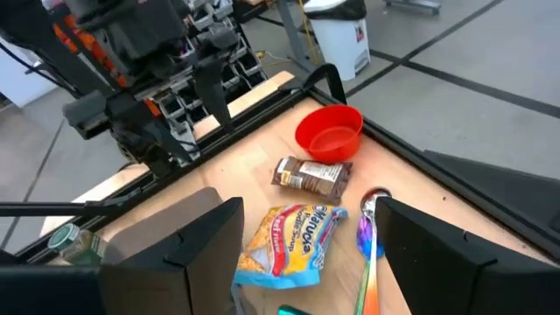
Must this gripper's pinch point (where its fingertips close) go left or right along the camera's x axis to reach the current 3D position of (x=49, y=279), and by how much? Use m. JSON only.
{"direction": "left", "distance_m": 0.039}

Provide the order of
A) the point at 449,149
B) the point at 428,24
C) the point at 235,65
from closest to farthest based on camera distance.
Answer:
the point at 449,149
the point at 235,65
the point at 428,24

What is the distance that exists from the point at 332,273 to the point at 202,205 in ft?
0.728

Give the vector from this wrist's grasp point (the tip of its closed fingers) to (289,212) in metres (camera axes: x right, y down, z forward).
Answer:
(0.000, 0.053, 0.273)

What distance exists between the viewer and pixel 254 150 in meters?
0.597

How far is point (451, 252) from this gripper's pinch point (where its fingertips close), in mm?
53

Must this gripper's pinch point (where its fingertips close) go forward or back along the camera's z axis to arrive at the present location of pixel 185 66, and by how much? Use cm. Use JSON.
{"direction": "forward", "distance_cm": 17.4}

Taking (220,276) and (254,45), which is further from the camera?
(254,45)

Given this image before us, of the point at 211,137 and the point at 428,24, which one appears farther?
the point at 428,24

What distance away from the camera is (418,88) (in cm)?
186.3

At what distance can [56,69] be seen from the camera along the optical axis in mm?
465

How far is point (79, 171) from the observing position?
2.694 metres

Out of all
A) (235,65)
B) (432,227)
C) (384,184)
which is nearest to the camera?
(432,227)

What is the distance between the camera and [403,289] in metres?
0.086

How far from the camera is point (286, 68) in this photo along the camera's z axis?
2.724 m

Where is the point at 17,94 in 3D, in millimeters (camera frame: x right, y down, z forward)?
(-4092, -1012, 4338)

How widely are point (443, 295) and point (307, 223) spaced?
0.959ft

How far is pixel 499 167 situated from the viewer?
0.738m

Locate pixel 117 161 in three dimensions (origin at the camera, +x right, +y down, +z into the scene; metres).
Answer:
(-1.476, 0.018, 2.535)

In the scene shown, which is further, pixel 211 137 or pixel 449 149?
pixel 449 149

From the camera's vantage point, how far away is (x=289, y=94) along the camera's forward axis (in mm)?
672

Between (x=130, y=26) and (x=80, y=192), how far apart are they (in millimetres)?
2726

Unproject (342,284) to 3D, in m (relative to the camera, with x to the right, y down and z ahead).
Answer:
(0.074, 0.152, 0.342)

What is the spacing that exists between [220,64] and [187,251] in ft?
0.876

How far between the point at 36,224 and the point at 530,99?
3.575 meters

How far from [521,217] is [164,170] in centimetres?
59.6

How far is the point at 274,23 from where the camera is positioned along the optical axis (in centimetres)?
383.2
